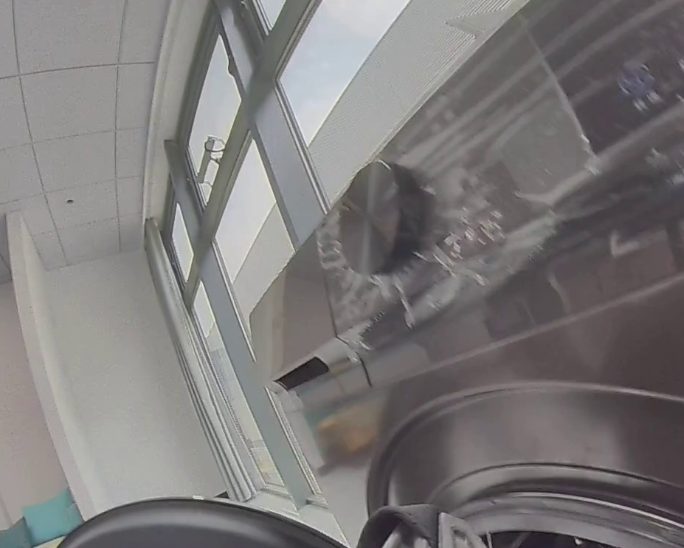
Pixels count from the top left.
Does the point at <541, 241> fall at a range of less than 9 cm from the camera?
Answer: No.
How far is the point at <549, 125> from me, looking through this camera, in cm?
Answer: 11.9 cm.
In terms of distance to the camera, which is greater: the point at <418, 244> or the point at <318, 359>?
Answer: The point at <318, 359>.
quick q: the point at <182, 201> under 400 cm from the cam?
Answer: Yes.
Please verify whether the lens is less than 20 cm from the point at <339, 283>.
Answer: No.
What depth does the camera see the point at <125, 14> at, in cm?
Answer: 180.9 cm.
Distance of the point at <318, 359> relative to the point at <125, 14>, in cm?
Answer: 243.3 cm.
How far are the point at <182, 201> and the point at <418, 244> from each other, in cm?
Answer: 306.3 cm.
